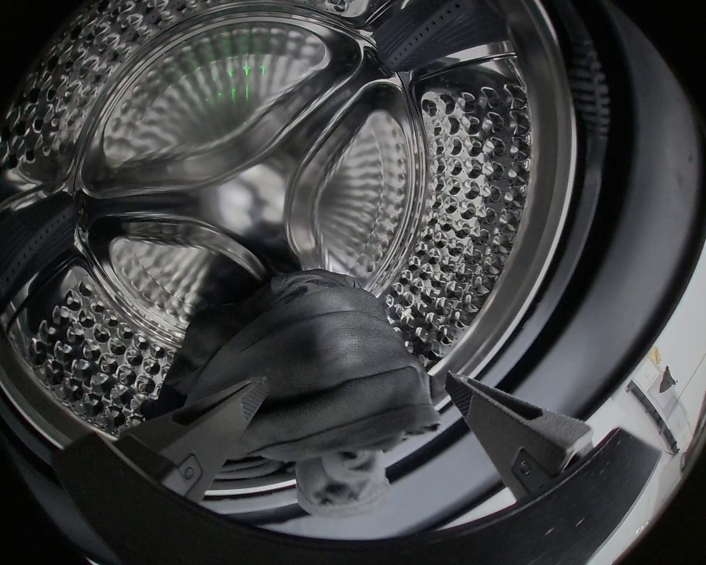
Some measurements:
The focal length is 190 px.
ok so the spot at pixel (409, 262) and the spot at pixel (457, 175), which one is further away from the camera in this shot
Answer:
The spot at pixel (409, 262) is the more distant one.
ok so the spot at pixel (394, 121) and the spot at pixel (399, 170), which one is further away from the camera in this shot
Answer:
The spot at pixel (399, 170) is the more distant one.
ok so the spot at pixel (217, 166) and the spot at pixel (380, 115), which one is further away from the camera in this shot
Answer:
The spot at pixel (380, 115) is the more distant one.
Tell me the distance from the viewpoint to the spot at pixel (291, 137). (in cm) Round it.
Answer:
17 centimetres or so.
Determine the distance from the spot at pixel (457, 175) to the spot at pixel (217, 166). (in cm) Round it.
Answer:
Approximately 29 centimetres.
